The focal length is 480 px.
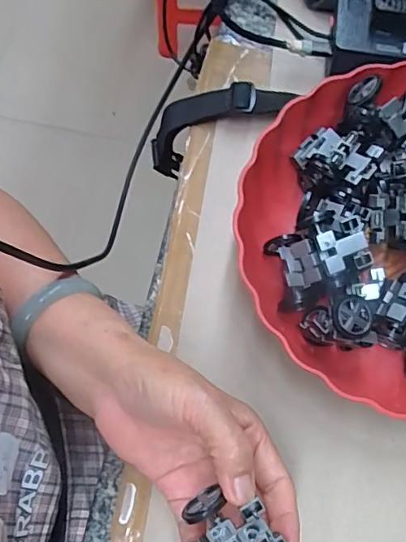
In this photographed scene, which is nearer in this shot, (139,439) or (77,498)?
(139,439)

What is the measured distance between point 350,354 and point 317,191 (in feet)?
0.386

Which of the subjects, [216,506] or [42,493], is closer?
[216,506]

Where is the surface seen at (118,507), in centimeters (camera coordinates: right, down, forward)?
(-5.4, 15.5, 29.8)

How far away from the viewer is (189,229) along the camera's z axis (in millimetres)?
371

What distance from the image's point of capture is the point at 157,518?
29.4cm

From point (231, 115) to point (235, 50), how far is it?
0.238ft

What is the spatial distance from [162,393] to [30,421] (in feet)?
0.276

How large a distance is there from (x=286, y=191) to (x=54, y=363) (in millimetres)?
206

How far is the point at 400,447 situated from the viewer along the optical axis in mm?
292

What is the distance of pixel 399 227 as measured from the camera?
1.062 feet

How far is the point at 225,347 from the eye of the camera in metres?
0.331

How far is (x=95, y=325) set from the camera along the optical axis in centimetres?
29.5

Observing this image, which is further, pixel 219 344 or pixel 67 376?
pixel 219 344

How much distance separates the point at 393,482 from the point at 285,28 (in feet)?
1.258

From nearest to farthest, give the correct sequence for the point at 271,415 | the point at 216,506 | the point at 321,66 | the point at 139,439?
the point at 216,506, the point at 139,439, the point at 271,415, the point at 321,66

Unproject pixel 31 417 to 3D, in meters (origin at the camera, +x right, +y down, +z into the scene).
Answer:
(-0.097, 0.086, 0.277)

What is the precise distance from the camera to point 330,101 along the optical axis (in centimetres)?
36.2

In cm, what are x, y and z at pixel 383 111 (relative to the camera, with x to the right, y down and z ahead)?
(12.7, -10.7, 33.9)

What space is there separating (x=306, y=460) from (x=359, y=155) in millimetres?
213

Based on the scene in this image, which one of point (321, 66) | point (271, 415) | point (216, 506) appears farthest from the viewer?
point (321, 66)

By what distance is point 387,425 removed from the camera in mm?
298

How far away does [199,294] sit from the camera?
34.7 centimetres
